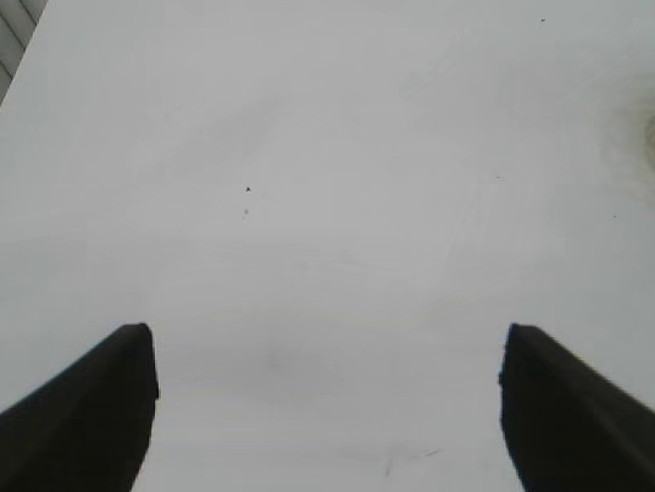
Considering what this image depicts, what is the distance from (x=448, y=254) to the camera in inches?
15.79

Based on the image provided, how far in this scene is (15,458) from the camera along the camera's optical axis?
0.253 ft

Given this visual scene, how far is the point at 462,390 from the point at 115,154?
0.29m

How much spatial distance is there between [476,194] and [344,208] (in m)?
0.09

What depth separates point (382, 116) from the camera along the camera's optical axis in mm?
470

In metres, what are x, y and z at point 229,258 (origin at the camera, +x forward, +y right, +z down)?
(0.405, -0.063, 0.008)

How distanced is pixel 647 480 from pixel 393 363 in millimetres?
291

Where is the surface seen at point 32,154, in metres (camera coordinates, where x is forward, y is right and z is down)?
(0.461, -0.215, -0.067)

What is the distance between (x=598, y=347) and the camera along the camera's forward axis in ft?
1.19

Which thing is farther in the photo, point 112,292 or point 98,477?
point 112,292

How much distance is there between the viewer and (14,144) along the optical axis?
0.47 metres

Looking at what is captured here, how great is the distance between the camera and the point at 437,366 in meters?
0.36

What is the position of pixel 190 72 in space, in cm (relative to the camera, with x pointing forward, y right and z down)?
(50.4, -11.0, -13.9)

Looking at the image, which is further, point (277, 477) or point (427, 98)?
point (427, 98)

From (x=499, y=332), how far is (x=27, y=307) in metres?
0.28

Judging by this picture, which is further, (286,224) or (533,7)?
(533,7)

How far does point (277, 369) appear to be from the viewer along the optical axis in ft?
1.19

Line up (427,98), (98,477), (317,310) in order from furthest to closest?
(427,98) > (317,310) > (98,477)

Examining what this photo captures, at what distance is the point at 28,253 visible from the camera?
41.3cm

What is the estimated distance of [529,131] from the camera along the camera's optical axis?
45.6 centimetres

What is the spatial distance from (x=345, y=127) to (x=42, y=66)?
0.26m

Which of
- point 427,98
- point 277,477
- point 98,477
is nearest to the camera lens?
point 98,477

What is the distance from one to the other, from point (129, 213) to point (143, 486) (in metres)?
0.18
